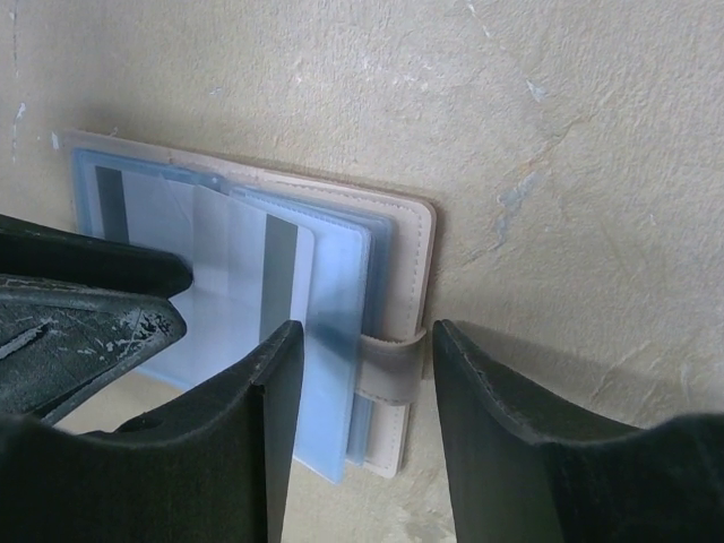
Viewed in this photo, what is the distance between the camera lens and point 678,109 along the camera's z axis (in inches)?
4.25

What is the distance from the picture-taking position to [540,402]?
8.3 centimetres

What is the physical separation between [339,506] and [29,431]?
0.19m

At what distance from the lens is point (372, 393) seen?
0.16m

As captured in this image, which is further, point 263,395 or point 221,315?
point 221,315

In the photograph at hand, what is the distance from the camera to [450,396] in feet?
0.37

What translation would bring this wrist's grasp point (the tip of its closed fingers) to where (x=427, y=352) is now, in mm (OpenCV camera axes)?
(19, 8, 9)

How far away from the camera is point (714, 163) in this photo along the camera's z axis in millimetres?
108

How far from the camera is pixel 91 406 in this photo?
0.26 m

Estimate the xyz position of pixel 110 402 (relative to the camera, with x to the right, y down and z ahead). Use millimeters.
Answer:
(-130, 67, 253)

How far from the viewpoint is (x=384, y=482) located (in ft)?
0.61

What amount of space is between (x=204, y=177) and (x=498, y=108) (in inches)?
3.97

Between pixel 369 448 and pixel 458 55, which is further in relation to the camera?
pixel 369 448

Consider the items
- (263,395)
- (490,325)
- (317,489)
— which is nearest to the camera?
(263,395)

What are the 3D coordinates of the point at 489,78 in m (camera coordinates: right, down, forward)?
(0.032, -0.049, 0.124)

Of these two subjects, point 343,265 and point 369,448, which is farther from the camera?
point 369,448

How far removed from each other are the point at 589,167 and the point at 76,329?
14.1 centimetres

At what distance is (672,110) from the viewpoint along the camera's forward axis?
4.27 inches

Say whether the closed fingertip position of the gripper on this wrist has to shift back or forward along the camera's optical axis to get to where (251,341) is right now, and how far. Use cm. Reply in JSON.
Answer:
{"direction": "forward", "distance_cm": 3.2}

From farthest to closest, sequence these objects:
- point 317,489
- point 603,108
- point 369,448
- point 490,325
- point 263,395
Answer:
point 317,489, point 369,448, point 490,325, point 603,108, point 263,395

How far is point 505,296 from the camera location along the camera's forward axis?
140 millimetres

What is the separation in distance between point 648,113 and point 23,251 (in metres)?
0.18

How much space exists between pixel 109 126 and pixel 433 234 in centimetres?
13.4

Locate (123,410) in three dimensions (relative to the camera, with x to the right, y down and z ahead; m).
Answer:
(-0.121, 0.071, 0.250)

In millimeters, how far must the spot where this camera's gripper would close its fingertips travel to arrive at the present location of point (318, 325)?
21

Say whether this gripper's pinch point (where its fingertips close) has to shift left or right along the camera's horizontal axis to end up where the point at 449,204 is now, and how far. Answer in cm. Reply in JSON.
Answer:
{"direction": "right", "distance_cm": 2.3}

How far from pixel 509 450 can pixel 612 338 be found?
0.264 feet
